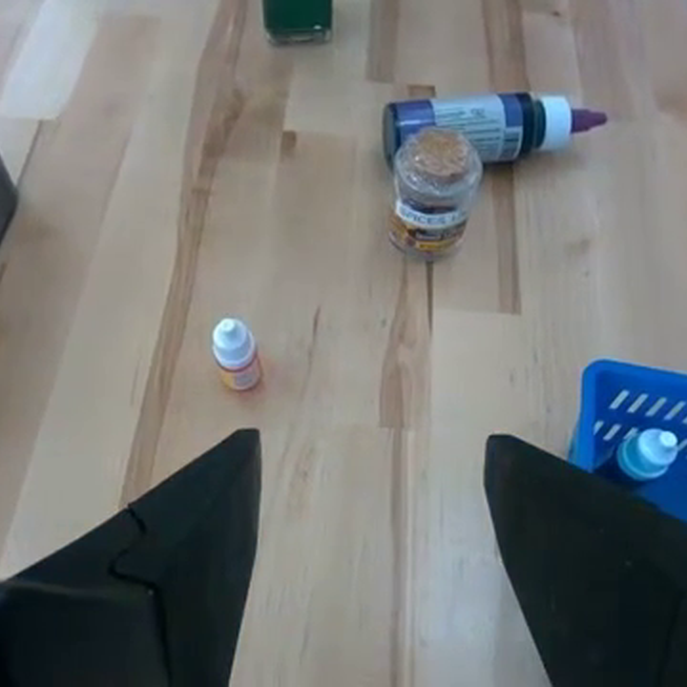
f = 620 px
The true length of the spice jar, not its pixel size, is 62 mm.
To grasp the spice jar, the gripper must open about 35 mm.
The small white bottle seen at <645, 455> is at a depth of 224 mm.
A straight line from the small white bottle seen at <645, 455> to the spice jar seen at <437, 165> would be 145 mm long.
